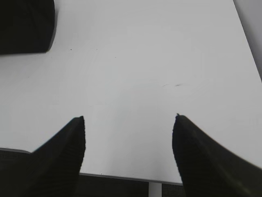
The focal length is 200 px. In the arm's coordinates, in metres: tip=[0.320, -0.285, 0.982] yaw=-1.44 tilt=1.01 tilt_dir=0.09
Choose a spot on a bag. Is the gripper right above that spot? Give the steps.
Bag: at (24, 24)
Where the gripper would land: (119, 189)
Gap right in the image ≈ -0.186 m
Gap up in the image ≈ 0.278 m
Image right, in the arm's axes = (cos(yaw), sin(yaw)) = (cos(-1.44), sin(-1.44)) = (0.130, -0.991)
Image up, in the arm's axes = (-sin(yaw), cos(yaw)) = (0.991, 0.130)
Move = gap right * image right + gap up * image up = -0.186 * (0.130, -0.991) + 0.278 * (0.991, 0.130) = (0.251, 0.220) m
Target = tip + move = (0.320, -0.285) + (0.251, 0.220) = (0.571, -0.065) m
Length of the move = sqrt(0.251^2 + 0.220^2) = 0.334 m
Lined up (within 0.02 m)? 0.334 >= 0.02, so no
